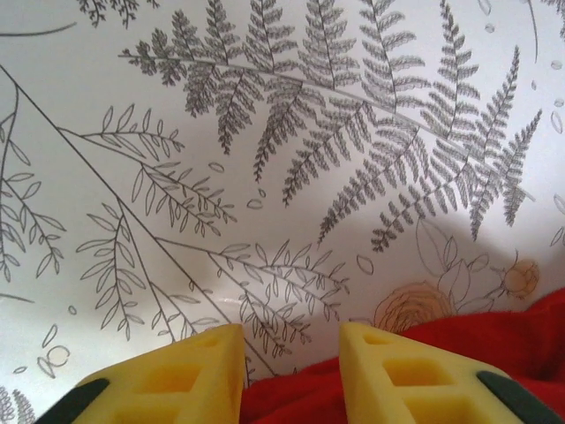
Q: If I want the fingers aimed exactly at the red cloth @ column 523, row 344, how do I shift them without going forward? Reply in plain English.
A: You point straight at the red cloth after moving 9.4 cm right and 3.6 cm down.
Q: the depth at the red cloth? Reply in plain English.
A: Looking through the camera, the red cloth is about 13.8 cm away.
